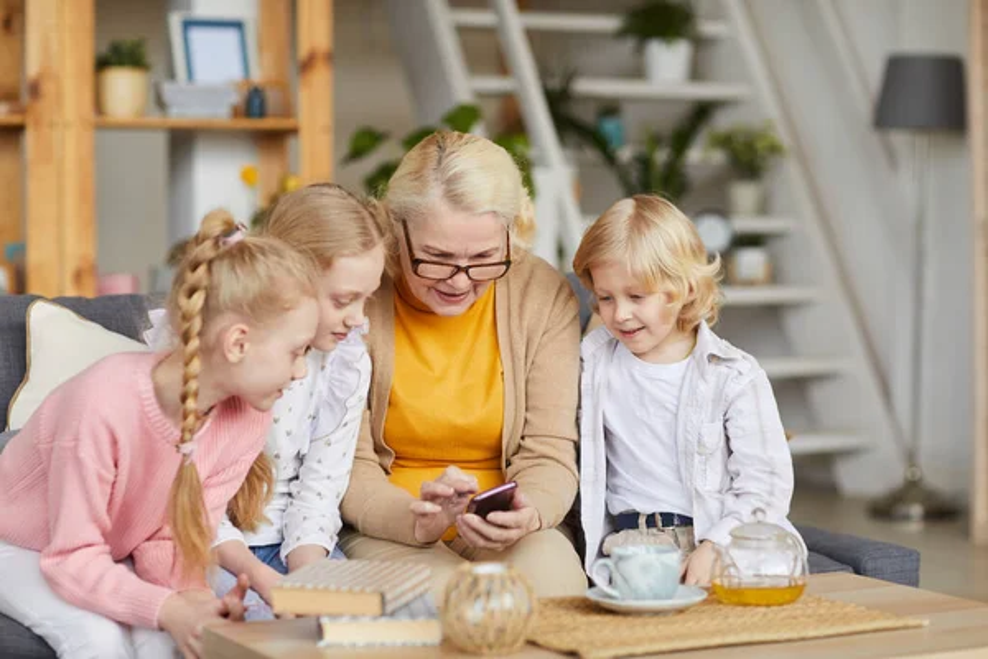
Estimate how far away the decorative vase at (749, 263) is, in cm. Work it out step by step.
Endpoints: (727, 266), (773, 266)
Actual size: about 18.9 cm
Apparent size = 773 - 727 = 46 px
Focal length: about 1500 px
Distance from the camera = focal length * actual size / apparent size = 1500 * 18.9 / 46 = 616.3 cm
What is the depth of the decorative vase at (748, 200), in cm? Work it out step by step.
Endpoints: (726, 197), (765, 197)
Actual size: about 16.3 cm
Apparent size = 765 - 726 = 39 px
Distance from the camera = focal length * actual size / apparent size = 1500 * 16.3 / 39 = 626.9 cm
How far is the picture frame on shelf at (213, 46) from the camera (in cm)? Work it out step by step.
Endpoints: (170, 46), (257, 47)
Actual size: about 27.0 cm
Apparent size = sqrt((257 - 170)^2 + (47 - 46)^2) = 87 px
Distance from the camera = focal length * actual size / apparent size = 1500 * 27.0 / 87 = 465.5 cm
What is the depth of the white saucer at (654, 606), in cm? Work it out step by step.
Endpoints: (585, 597), (707, 596)
Actual size: about 15.9 cm
Apparent size = sqrt((707 - 585)^2 + (597 - 596)^2) = 122 px
Distance from the camera = focal length * actual size / apparent size = 1500 * 15.9 / 122 = 195.5 cm
